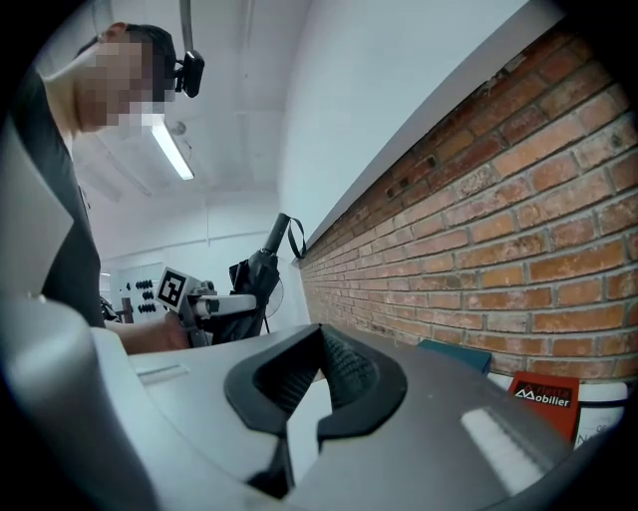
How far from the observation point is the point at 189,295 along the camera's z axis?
193mm

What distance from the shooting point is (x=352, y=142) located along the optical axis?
1.514 ft

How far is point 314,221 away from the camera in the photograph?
3.310 feet

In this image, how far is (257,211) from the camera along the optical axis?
2809 millimetres

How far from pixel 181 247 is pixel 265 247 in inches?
128.75

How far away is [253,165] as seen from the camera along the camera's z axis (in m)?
2.32

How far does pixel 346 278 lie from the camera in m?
1.01

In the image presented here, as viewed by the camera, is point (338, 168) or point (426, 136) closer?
point (426, 136)

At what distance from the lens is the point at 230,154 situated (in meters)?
1.95

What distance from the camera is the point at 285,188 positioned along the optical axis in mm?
1959

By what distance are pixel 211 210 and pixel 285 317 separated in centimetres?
255.3

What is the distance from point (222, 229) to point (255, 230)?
2.143ft

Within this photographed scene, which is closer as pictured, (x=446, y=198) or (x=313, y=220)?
(x=446, y=198)

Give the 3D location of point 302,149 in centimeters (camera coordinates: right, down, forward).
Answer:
(-15.0, -79.3, 101.1)

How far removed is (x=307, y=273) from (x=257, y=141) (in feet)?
7.07

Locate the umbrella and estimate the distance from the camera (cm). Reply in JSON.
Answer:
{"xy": [258, 277], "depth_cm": 24.4}

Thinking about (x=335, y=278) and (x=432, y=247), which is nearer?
(x=432, y=247)

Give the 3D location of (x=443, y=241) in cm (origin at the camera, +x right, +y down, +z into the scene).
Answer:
(35.5, -3.5, 37.1)
